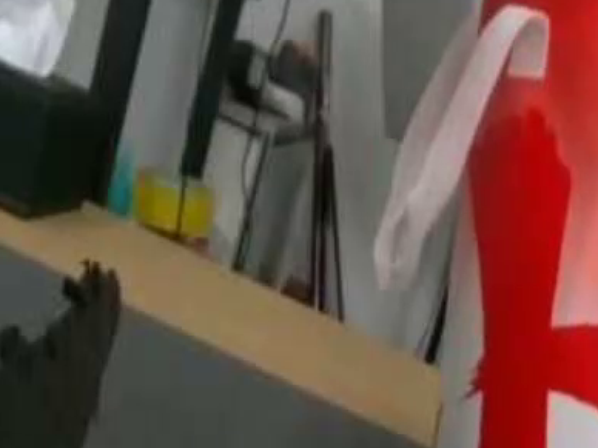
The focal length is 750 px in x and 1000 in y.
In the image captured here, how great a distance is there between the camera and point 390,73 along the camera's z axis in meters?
2.19

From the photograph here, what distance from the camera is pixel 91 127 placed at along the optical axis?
0.89m

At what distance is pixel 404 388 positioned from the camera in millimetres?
718

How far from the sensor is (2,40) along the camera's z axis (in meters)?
0.79

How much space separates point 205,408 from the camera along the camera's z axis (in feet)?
1.70

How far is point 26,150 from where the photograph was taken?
740mm

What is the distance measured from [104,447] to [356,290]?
264.7 cm

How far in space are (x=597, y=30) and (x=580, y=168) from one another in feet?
0.15

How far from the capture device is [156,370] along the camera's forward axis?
1.770 ft

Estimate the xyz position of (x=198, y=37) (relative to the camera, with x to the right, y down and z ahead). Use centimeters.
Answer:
(-18.9, -26.5, 147.4)

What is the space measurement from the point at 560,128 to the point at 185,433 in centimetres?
27.6

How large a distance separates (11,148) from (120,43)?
36.0 centimetres

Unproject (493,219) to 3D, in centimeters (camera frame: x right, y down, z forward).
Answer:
(9.8, -0.2, 37.0)

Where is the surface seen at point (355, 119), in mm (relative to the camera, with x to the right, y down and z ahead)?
(225, -307, 2963)

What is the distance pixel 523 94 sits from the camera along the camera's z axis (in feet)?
1.17

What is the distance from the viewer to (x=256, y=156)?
2.48m
